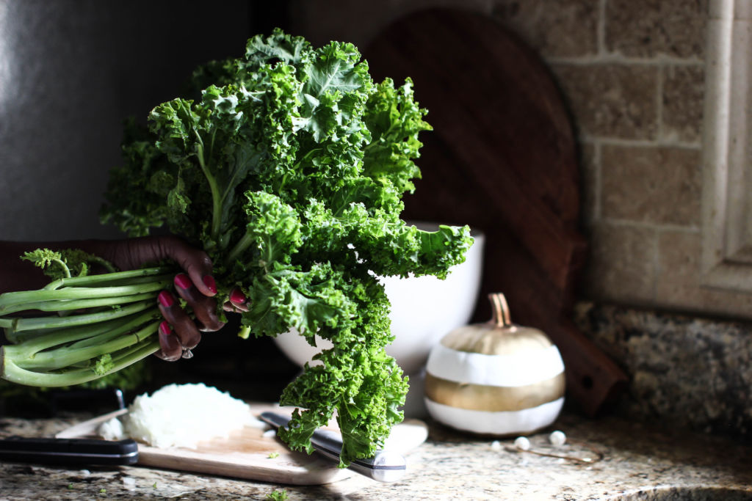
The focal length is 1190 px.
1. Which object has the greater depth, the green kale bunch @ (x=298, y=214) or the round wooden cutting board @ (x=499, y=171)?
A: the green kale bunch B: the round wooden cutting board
B
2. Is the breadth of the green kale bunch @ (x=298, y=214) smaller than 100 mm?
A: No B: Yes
A
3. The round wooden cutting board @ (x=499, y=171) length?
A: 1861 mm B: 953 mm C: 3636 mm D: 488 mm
D
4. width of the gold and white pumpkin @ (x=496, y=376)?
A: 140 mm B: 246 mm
A
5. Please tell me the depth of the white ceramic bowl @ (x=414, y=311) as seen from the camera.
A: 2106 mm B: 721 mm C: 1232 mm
C
